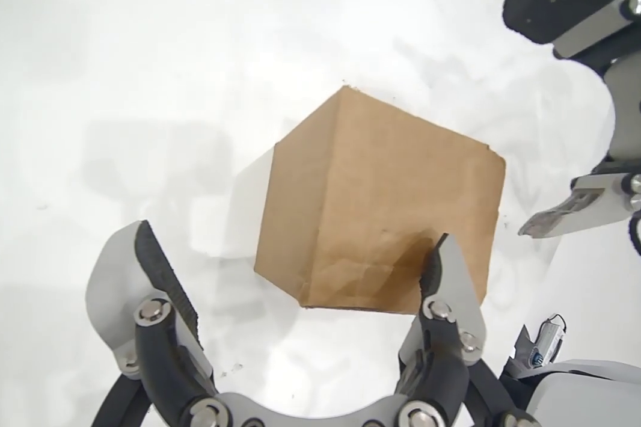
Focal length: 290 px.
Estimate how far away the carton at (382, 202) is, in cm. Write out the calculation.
Actual size ~ 7.8 cm
Edges: (365, 309), (397, 108)
Size in pixels = sqrt((397 - 365)**2 + (309 - 108)**2) = 204 px
Distance = focal length * actual size / size in pixels = 290 * 7.8 / 204 = 11.1 cm
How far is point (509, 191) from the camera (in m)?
0.267
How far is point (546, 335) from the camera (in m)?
1.264
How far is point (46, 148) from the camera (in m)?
0.131
